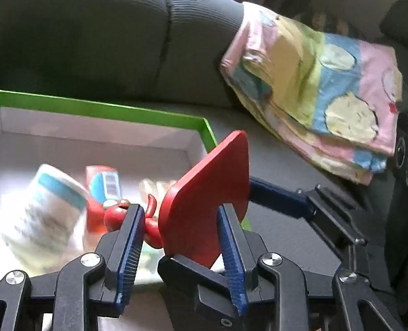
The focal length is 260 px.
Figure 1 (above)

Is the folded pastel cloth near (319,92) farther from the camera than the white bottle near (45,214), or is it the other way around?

folded pastel cloth

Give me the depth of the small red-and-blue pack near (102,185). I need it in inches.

9.4

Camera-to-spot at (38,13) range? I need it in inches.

11.2

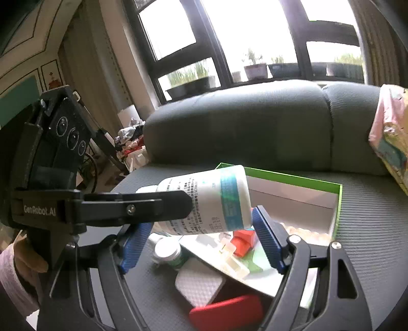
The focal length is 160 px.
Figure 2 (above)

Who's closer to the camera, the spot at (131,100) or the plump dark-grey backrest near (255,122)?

plump dark-grey backrest near (255,122)

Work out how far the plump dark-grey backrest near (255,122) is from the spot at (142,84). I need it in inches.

49.1

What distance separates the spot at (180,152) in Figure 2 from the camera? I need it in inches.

24.5

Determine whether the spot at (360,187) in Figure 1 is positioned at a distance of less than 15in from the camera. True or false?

False.

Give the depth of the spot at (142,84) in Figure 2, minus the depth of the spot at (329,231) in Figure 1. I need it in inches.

41.9

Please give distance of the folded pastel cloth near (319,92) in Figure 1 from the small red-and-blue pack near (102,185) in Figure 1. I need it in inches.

25.6

